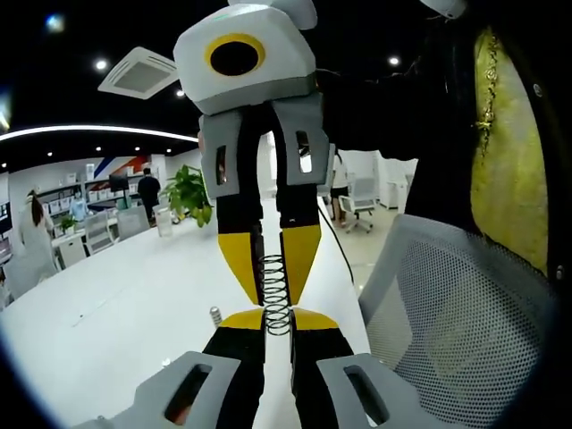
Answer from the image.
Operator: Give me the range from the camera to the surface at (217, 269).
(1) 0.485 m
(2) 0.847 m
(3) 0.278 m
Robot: 1
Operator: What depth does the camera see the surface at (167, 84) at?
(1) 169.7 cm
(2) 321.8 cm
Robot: 1
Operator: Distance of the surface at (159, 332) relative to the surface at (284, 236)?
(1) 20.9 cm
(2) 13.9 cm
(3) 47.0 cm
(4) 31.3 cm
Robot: 4
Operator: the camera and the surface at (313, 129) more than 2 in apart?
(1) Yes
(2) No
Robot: 1
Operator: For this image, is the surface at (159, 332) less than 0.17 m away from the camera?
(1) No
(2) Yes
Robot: 1
